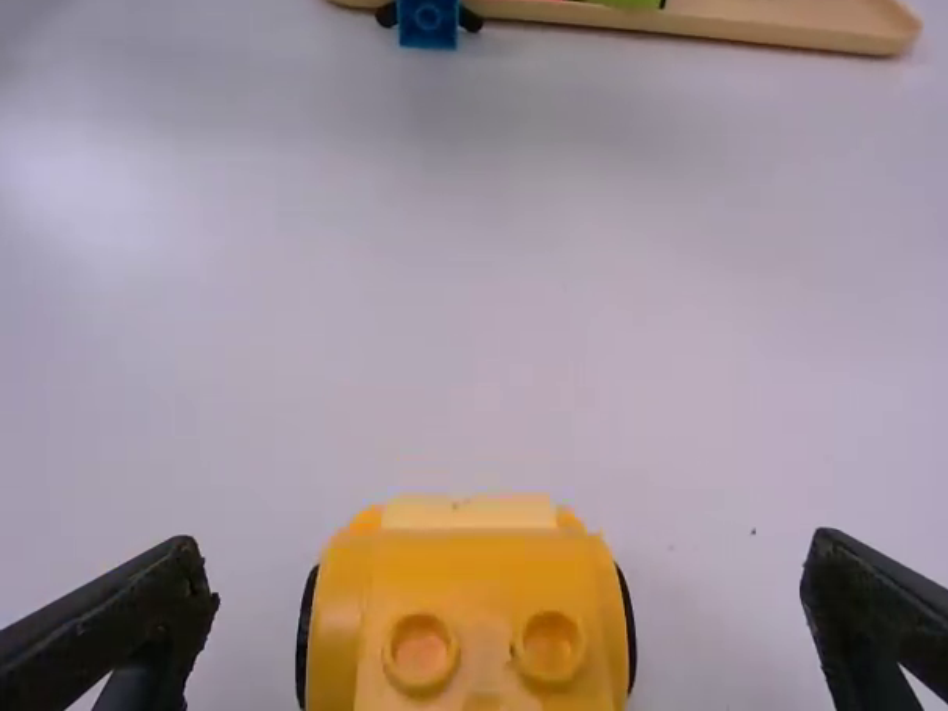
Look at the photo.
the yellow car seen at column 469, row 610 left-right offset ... 0.5 cm to the left
